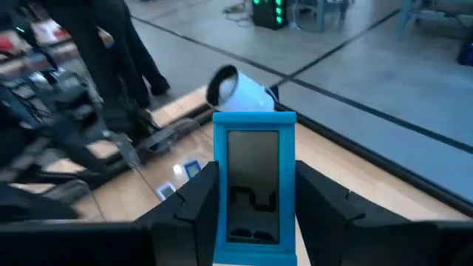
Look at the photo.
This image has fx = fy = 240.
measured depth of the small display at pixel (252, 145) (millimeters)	100
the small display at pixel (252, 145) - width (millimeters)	21
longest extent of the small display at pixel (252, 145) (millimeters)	46
